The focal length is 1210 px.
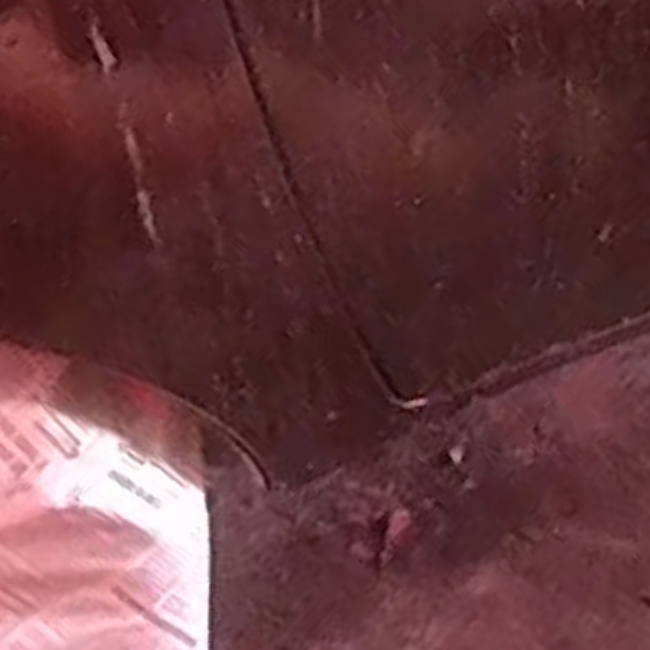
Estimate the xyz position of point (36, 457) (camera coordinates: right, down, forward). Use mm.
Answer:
(-135, 61, 604)

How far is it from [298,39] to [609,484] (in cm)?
63.3

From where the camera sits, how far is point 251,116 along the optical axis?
500 mm

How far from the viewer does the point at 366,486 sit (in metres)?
1.080

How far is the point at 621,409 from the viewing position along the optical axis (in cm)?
107.2

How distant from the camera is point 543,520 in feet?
3.259

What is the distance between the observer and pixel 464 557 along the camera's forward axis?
98.9 cm

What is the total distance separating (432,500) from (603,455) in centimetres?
15.1

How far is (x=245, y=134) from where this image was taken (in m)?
0.512

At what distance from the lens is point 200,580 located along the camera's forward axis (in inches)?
30.23

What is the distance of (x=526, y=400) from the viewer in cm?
108.9

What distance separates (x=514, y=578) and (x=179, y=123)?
58.8 centimetres

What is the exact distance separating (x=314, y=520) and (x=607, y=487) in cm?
25.3

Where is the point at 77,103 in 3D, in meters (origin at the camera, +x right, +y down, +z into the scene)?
(-0.092, -0.084, 0.465)

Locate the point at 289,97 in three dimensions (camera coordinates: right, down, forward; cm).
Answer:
(-1.4, -9.5, 50.4)

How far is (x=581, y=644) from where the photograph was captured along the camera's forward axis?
2.993 ft
